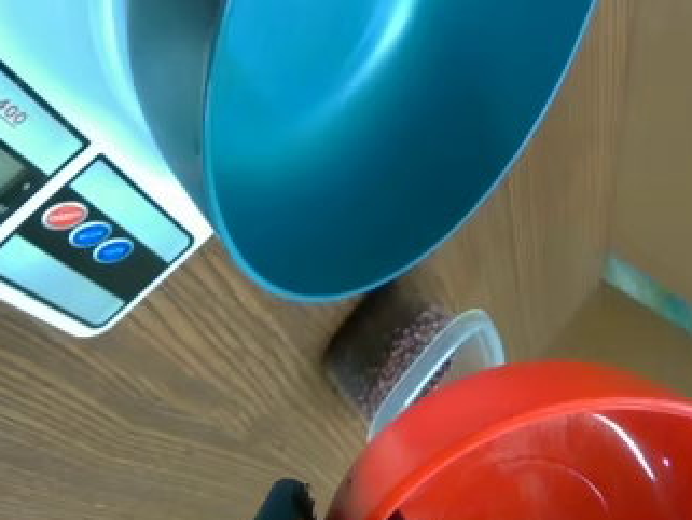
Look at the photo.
- how much further back is point (210, 413) compared to point (132, 197)
- 16.2 cm.
- quick q: point (130, 195) farther from cam than point (557, 385)?
- Yep.
- Given point (593, 482) and point (134, 57), return the one farther from the camera.
- Point (134, 57).
- Is point (136, 419) at less than 50 cm from the camera?
- Yep.
- Could you tell me how far apart point (134, 57) and point (557, 385) really are?
- 13.6 cm.
